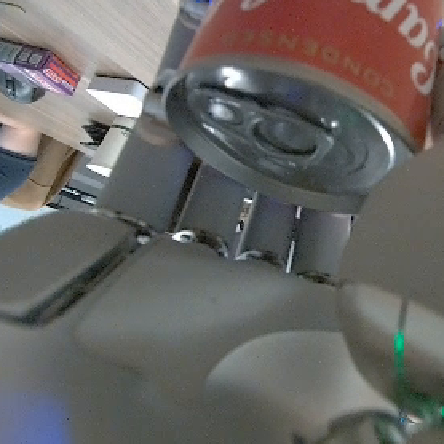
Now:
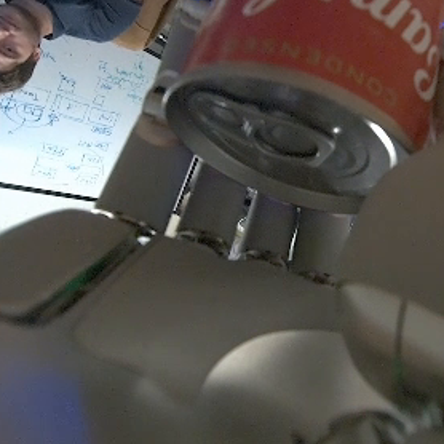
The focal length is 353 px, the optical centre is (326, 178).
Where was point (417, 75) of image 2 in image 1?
moved
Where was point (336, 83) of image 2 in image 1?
moved
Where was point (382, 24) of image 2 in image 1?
moved
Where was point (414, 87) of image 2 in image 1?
moved
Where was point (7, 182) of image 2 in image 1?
out of view
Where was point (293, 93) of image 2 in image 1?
moved
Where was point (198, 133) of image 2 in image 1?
on the gripper
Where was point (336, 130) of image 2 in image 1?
moved
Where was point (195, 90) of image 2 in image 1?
on the gripper
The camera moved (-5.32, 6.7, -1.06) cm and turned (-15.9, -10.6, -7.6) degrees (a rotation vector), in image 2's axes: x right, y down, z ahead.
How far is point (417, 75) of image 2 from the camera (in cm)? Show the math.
Same point in image 1: it moved, so can't triangulate
Estimated depth ~ 8.2 cm
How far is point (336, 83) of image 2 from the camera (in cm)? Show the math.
Same point in image 1: it moved, so can't triangulate
Estimated depth ~ 7.1 cm
